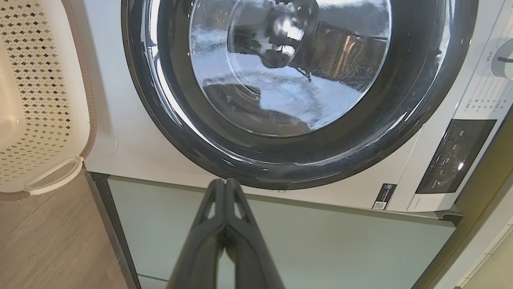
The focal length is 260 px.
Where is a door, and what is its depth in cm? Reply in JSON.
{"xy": [184, 126], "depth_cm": 45.5}
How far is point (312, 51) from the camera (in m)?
0.41
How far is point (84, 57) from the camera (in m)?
0.42
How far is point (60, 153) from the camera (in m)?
0.43
